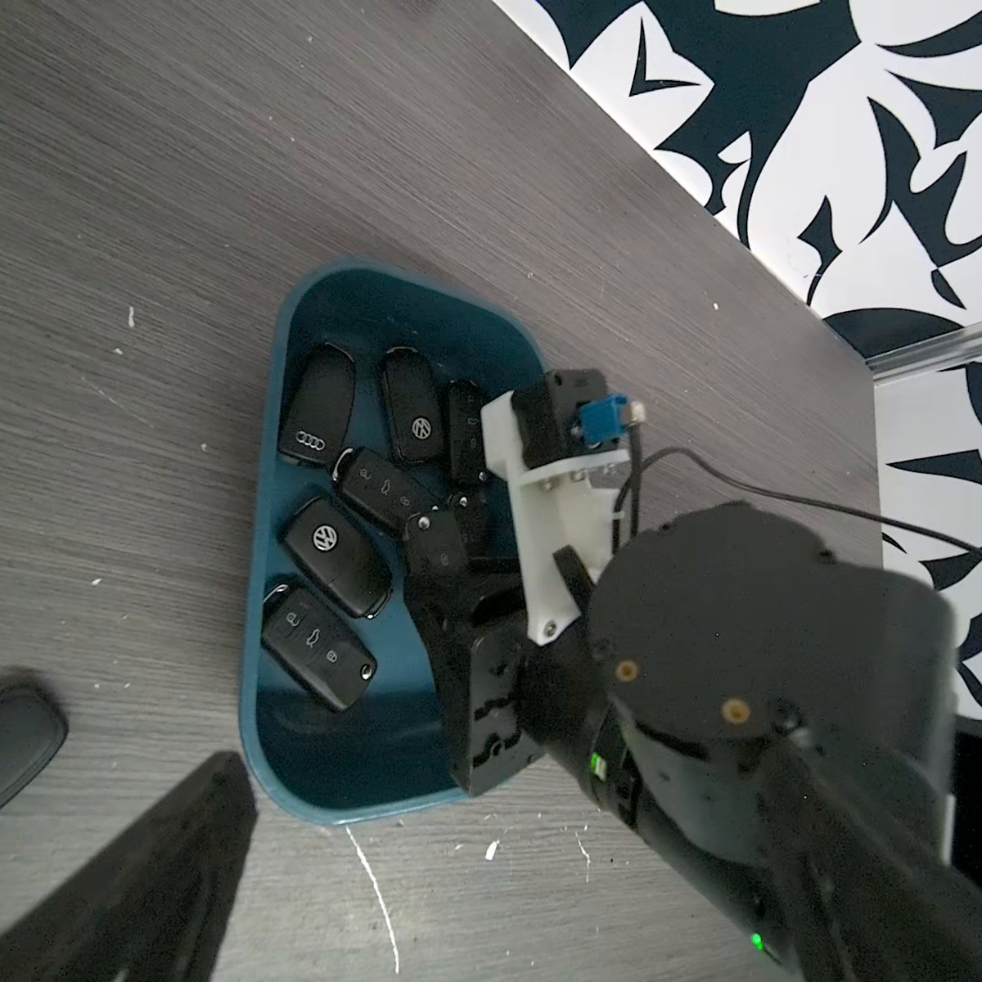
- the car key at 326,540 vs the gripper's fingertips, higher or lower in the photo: higher
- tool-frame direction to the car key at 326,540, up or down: down
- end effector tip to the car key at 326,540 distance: 215 mm
